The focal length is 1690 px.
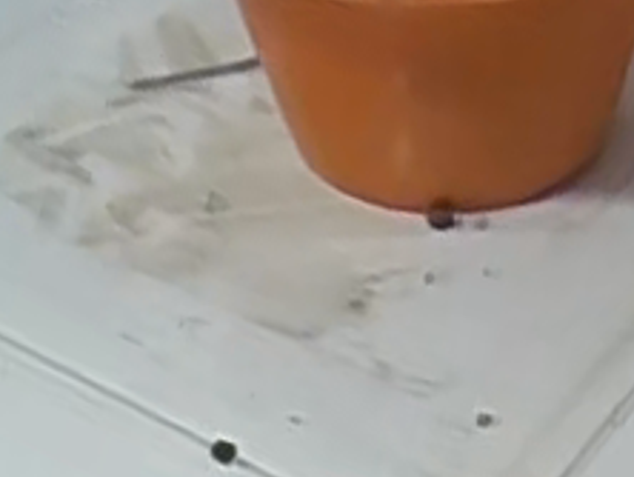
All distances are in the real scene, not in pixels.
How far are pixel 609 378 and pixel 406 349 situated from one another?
84mm

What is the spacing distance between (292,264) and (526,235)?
105 mm

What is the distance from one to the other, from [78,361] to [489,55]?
0.701 feet

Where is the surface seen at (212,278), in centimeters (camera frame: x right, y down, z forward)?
(-4.5, 1.7, 74.4)

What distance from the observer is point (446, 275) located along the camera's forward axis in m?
0.732

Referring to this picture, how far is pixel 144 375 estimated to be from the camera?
705 mm

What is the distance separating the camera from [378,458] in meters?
0.655

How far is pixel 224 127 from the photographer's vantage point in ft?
2.737

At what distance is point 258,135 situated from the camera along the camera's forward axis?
2.683ft

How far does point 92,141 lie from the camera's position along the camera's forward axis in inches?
33.09

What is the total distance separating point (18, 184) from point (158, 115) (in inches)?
3.24

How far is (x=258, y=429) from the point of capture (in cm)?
67.1

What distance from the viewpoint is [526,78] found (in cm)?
67.4

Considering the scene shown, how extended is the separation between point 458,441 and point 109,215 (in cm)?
21.9

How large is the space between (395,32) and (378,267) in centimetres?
13.1

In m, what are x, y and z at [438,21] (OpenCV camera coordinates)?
(0.046, -0.082, 0.639)

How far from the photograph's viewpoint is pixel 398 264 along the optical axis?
29.36 inches

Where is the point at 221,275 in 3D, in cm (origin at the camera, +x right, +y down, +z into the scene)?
(-4.1, 1.6, 74.6)
